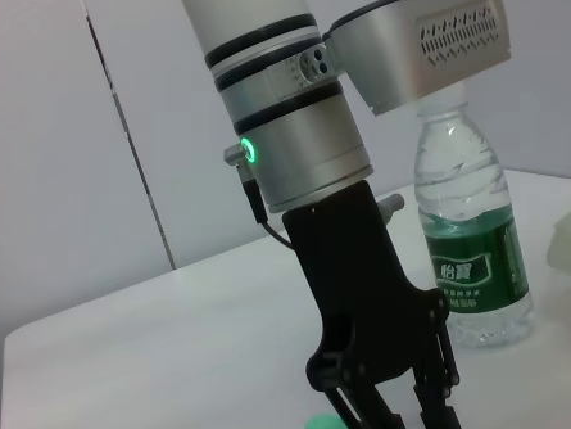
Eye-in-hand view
Q: What is the depth value of pixel (104, 84)? A rough figure will do. Use a full sentence.
A: Pixel (104, 84) sits 0.88m from the camera.
Q: Quick one: pixel (402, 362) or pixel (520, 369), which is farther out from the camera? Use a full sentence.
A: Between pixel (520, 369) and pixel (402, 362), the object deeper in the scene is pixel (520, 369).
Q: How far does pixel (193, 352) lie from the point of view of this shot? A rough figure will do. Use a full sentence.
A: In camera coordinates, pixel (193, 352) has a depth of 0.66m.
Q: Which is further off, pixel (361, 344) or pixel (443, 158)? Use a full sentence.
A: Between pixel (361, 344) and pixel (443, 158), the more distant from the lens is pixel (443, 158).
Q: Depth of pixel (350, 159) from the viewer? A rough figure will do. Use a full sentence.
A: By my estimate, pixel (350, 159) is 0.36m from the camera.
